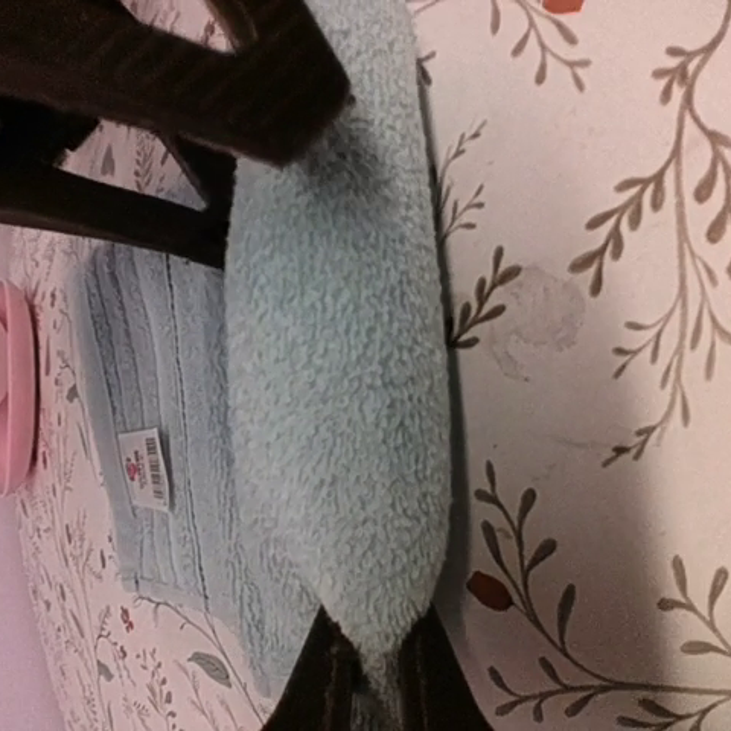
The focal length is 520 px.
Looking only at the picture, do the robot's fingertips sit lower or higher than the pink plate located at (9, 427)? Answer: Lower.
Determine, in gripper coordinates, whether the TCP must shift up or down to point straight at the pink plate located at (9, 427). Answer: Down.
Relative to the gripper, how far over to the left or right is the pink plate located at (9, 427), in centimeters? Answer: 28 cm to the left.
